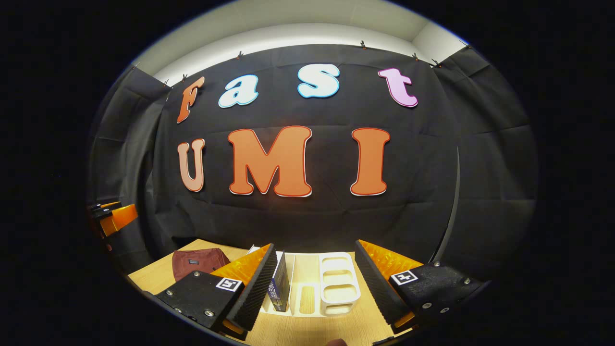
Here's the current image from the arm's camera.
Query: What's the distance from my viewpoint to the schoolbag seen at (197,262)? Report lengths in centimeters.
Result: Around 40.9 cm.
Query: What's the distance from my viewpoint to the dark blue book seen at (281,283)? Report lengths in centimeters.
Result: Around 31.0 cm.
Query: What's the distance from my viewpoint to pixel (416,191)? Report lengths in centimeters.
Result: Around 57.7 cm.
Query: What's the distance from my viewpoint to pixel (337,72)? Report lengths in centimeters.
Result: Around 49.6 cm.
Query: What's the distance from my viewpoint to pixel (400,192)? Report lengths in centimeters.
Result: Around 58.3 cm.
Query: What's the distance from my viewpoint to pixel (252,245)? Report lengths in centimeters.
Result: Around 68.8 cm.
